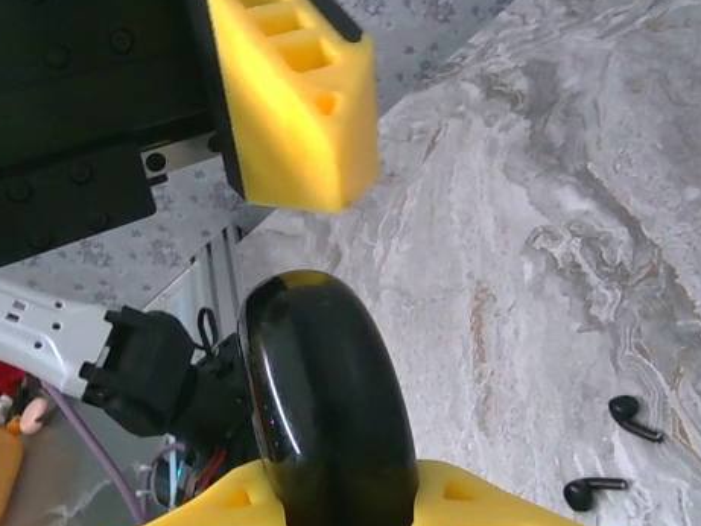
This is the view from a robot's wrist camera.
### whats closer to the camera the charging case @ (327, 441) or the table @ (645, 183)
The charging case.

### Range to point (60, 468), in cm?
Maybe 68.7 centimeters.

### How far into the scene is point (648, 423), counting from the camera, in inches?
12.7 inches, roughly.

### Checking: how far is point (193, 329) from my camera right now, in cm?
That's 68.6 centimeters.

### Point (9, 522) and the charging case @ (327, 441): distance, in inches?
Straight line: 31.2 inches.

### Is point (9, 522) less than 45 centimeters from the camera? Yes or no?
No

